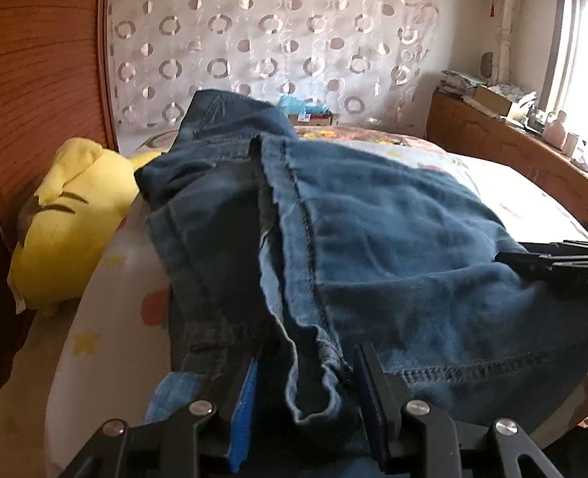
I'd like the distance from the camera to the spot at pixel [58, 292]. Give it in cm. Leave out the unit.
37.6
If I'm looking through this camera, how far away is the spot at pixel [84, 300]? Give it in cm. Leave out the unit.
18.8
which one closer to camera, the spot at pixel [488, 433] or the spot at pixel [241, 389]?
spot at pixel [488, 433]
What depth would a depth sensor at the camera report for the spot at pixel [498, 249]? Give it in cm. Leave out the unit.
20.6
